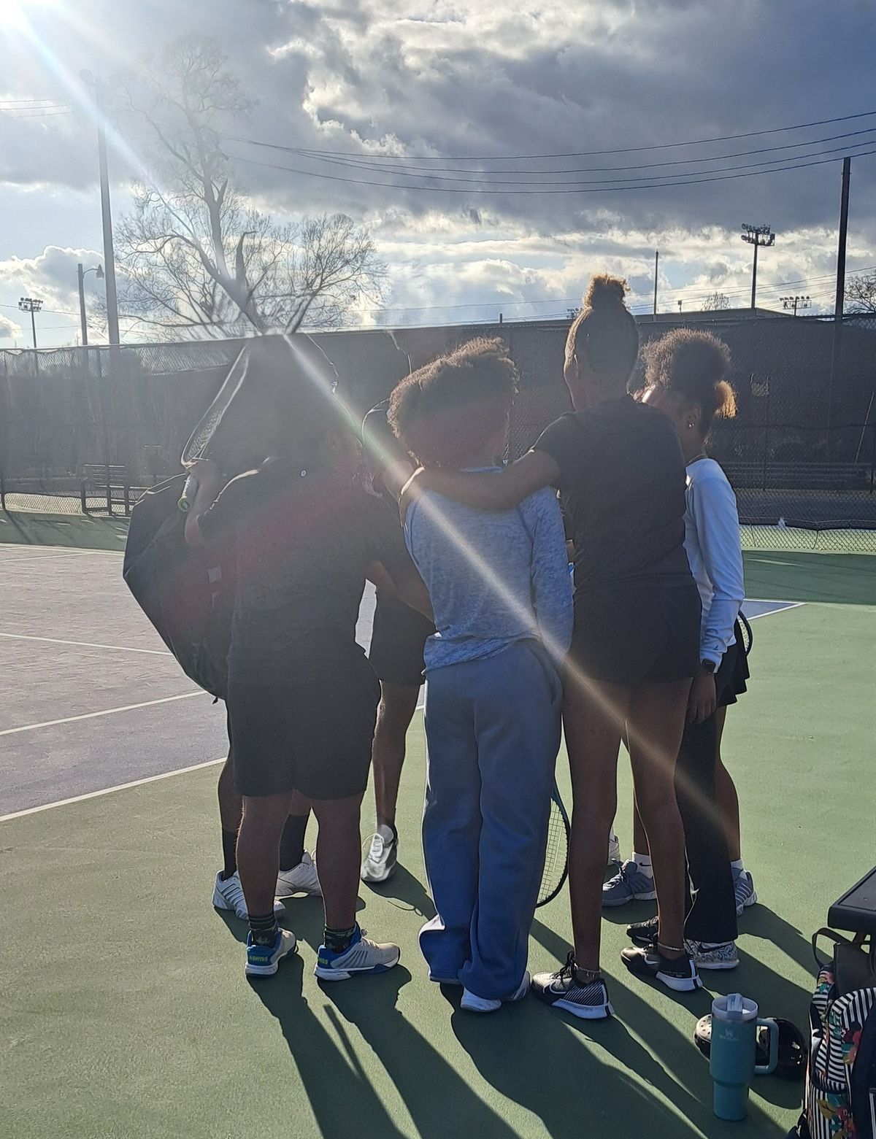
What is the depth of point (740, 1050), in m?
2.434
